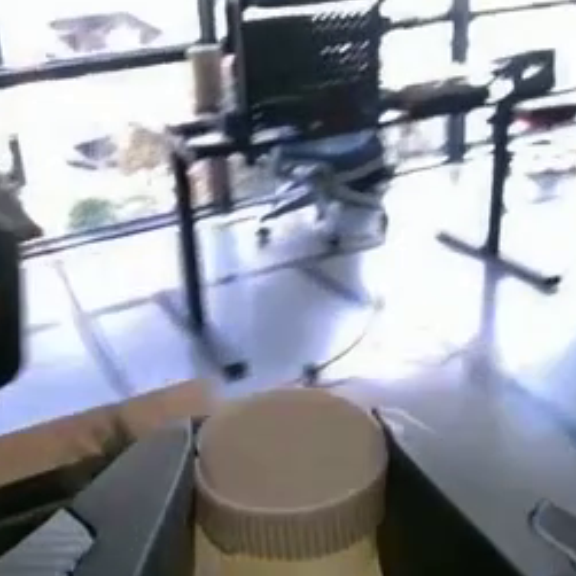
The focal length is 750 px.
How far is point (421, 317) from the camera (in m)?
2.708
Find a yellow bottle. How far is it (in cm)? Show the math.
Pixel: (290, 444)
Endpoints: (223, 558), (377, 558)
Apparent span = 377 - 223 = 154 px
Physical span: about 1.9 cm
Depth = focal length * physical span / apparent span = 750 * 1.9 / 154 = 9.3 cm
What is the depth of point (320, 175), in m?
3.406
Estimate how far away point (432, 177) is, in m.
4.040
